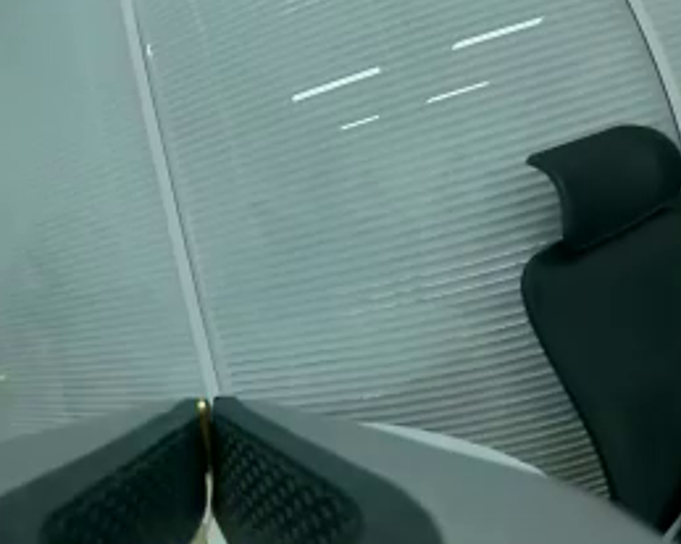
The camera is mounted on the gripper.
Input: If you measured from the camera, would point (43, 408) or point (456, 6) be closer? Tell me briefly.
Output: Pretty sure it's point (456, 6).
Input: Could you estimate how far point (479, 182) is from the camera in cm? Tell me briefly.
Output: Point (479, 182) sits about 76.3 centimeters away.
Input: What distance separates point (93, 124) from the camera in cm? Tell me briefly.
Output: 80.8 centimeters, roughly.
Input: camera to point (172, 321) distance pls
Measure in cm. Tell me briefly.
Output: About 85.7 centimeters.
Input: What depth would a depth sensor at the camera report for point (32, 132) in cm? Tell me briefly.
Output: The camera is 82.5 centimeters from point (32, 132).
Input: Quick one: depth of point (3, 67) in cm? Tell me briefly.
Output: 80.5 centimeters, roughly.
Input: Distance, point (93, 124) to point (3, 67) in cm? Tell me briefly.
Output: Just about 46.2 centimeters.
